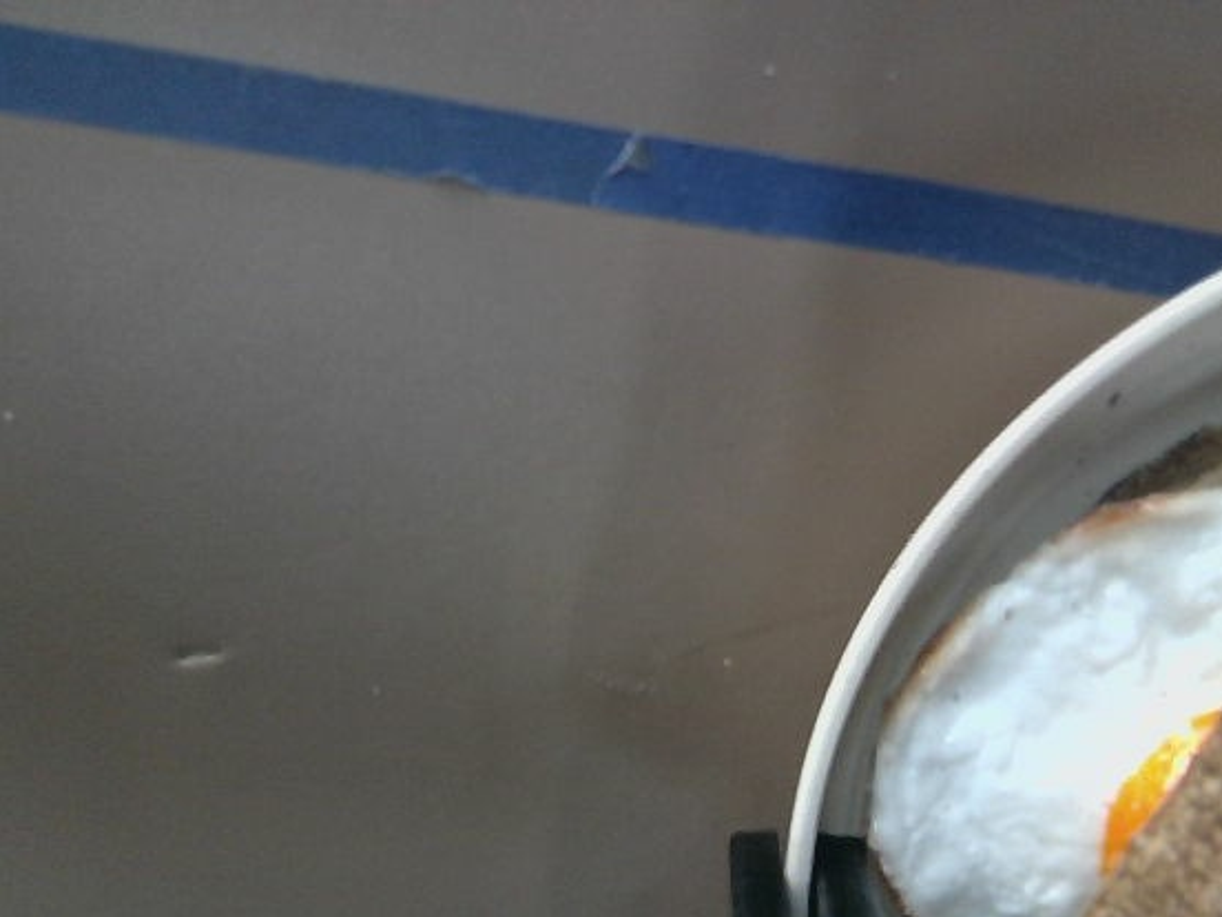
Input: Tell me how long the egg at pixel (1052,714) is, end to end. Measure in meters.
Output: 0.079 meters
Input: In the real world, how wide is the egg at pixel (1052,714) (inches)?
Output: 1.5 inches
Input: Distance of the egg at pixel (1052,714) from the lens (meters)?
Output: 0.155 meters
